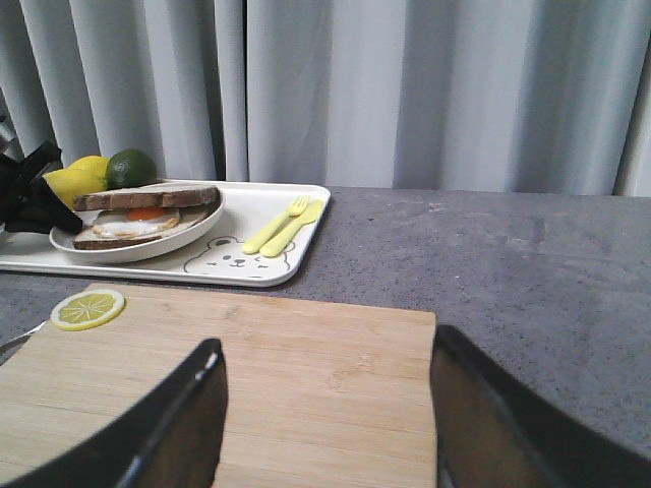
Give me the direct distance from point x=240, y=113 to point x=355, y=364. In cm, please. ~48.4 centimeters
Given point x=256, y=465 and point x=460, y=438, return the one farther from the camera. point x=256, y=465
Is point x=355, y=364 or is point x=70, y=455 the farther one from the camera? point x=355, y=364
Estimate the camera's range to point x=499, y=319. In cm, please. ~44.4 centimeters
What's the distance to point x=62, y=197 from the camera position (cm)? ~63.8 centimeters
Work out how far point x=240, y=113 is from the camera's viewpoint. In cm, please. ~74.2 centimeters
distance from point x=499, y=319 to point x=460, y=438 (cm)? ~37.6 centimeters
